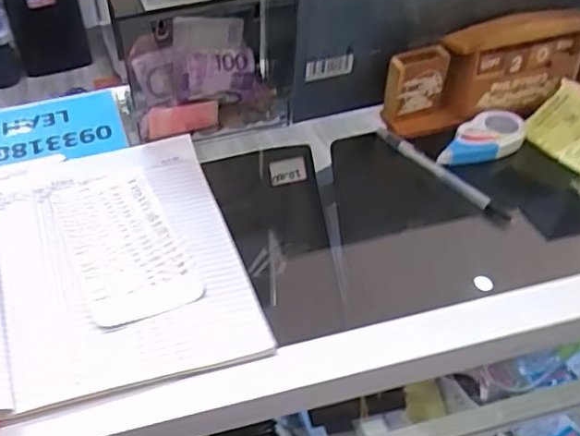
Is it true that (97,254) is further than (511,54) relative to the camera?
No

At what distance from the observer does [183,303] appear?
16.59 inches

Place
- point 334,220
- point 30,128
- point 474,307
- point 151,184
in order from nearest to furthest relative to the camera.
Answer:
point 474,307 → point 151,184 → point 30,128 → point 334,220

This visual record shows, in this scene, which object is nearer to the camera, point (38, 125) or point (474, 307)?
point (474, 307)

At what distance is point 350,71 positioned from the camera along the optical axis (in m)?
0.576

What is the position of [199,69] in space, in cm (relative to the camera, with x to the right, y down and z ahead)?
(-8.1, -12.7, 51.9)

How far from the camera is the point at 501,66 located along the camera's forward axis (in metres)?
0.575

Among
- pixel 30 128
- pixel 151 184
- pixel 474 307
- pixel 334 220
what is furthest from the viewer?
pixel 334 220

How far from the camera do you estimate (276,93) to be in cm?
59.6

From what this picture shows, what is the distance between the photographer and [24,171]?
50.9 cm

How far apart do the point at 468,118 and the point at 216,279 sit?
299mm

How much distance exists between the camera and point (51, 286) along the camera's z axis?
1.350 feet

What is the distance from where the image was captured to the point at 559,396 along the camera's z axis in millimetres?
676

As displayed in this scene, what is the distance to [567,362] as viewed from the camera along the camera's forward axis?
0.949m

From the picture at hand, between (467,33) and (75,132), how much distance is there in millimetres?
373

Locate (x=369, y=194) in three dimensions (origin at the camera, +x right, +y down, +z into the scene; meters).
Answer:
(0.087, -0.024, 0.690)

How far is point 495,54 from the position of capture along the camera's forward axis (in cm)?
56.6

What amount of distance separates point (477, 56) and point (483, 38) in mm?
15

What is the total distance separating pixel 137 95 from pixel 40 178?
12.7 centimetres

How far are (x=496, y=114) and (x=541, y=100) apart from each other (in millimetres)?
47

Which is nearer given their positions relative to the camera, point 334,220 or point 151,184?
point 151,184

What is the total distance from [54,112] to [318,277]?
35.6 cm

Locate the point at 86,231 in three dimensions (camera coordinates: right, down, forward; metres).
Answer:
(-0.168, 0.011, 0.460)
